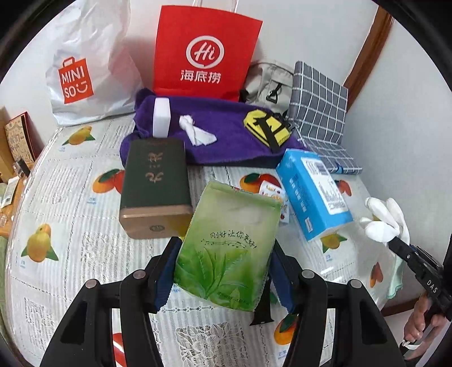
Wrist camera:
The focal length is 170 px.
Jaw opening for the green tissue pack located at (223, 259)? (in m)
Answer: Around 0.05 meters, I'd say.
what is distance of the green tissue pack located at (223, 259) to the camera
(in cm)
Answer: Maybe 10 centimeters.
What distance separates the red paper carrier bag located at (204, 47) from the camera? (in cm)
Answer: Close to 28 centimeters.
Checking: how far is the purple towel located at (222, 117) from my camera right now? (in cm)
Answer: Around 40 centimeters.
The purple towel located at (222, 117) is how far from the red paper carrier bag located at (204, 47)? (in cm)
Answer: Best guess: 18 centimeters.
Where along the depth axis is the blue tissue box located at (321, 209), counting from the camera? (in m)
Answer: The depth is 0.23 meters.
